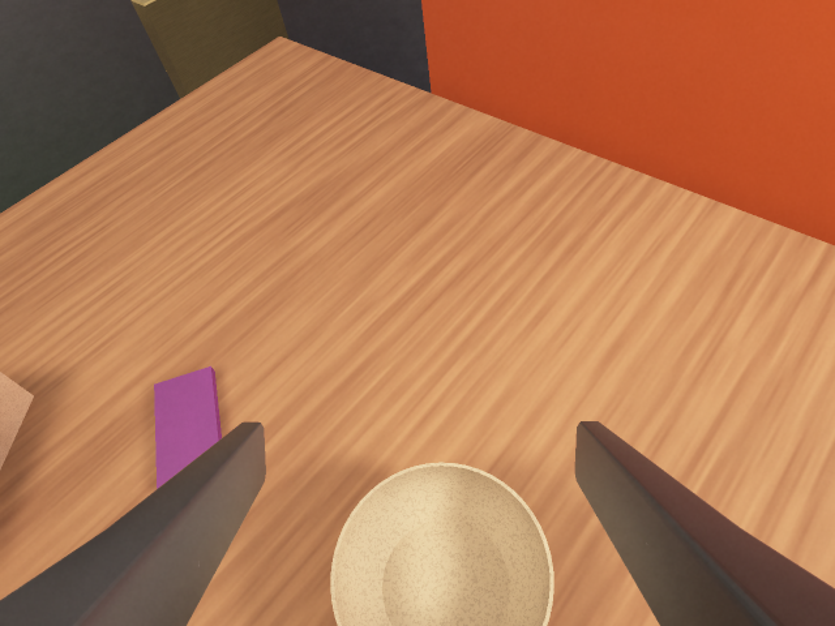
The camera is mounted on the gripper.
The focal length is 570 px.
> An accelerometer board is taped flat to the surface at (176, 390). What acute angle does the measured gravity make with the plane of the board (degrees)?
90 deg.
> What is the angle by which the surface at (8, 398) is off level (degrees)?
90 deg.
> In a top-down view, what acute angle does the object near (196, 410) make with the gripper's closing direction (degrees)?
73 deg.
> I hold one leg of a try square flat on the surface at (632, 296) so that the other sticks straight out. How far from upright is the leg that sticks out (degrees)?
0 deg.
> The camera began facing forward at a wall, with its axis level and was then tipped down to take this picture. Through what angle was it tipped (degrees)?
53 deg.
